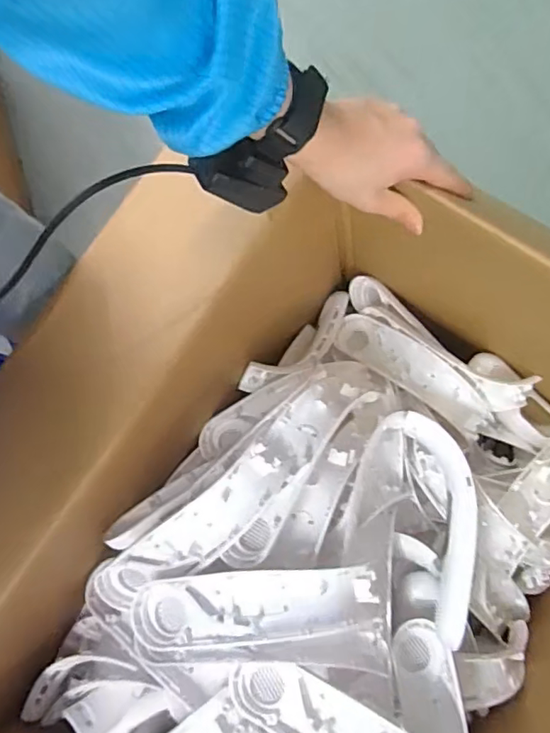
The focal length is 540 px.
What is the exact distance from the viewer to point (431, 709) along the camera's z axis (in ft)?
1.541

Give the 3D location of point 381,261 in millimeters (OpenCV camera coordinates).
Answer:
(123, -121, 625)

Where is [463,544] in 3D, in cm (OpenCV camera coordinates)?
(16.2, 15.3, 46.5)

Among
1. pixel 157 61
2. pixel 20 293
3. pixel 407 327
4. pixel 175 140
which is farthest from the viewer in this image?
pixel 407 327

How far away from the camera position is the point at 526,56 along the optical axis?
917mm

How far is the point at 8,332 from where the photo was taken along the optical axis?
574 millimetres

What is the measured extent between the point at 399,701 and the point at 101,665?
26.7 centimetres

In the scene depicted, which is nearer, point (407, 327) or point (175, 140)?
point (175, 140)

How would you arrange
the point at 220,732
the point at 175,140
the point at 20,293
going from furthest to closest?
1. the point at 20,293
2. the point at 220,732
3. the point at 175,140

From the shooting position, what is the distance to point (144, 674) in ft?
1.490

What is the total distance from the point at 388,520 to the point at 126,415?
26.4 cm

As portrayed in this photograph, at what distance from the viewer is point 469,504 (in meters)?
0.470

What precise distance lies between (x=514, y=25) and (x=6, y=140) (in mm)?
939

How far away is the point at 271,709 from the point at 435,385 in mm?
345

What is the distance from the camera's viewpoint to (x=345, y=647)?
16.11 inches

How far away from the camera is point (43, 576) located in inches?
18.86

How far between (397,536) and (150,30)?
1.407 ft

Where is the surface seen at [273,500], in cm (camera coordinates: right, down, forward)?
(-0.1, 11.0, 44.2)

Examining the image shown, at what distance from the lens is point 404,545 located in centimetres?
48.6

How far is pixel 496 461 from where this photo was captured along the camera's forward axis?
0.629 meters

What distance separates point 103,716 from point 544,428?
20.89 inches

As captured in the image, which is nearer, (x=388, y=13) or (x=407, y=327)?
(x=407, y=327)

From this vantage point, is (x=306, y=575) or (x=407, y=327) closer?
(x=306, y=575)
